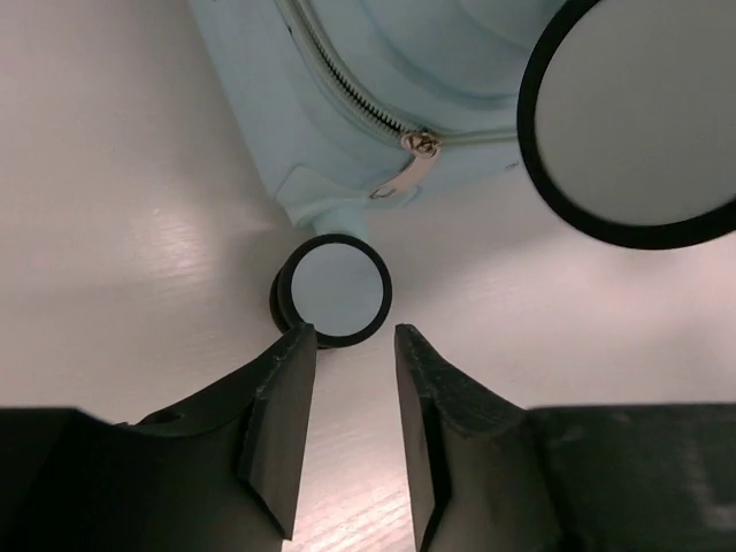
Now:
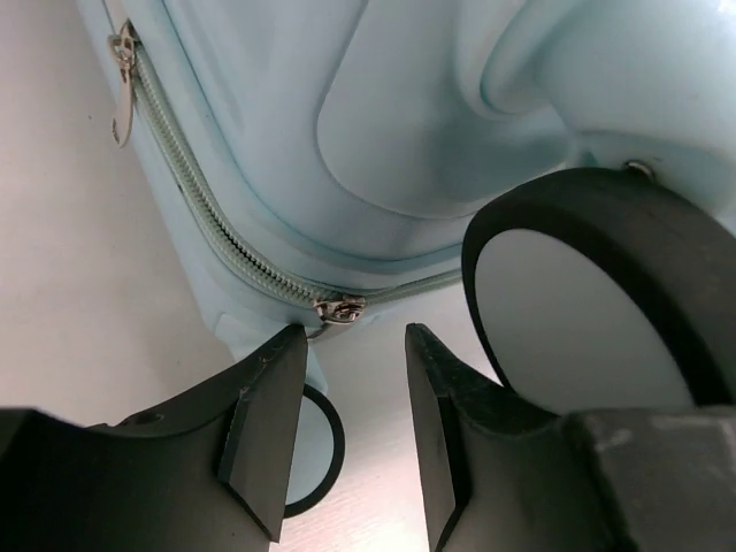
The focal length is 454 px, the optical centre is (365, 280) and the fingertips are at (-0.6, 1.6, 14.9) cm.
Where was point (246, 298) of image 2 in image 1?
[340, 134]
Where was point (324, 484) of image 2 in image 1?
[373, 325]
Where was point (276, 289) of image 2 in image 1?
[371, 122]
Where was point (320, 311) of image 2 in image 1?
[407, 142]
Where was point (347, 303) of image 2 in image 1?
[430, 138]
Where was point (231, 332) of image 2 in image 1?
[298, 190]
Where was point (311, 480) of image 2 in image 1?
[360, 319]
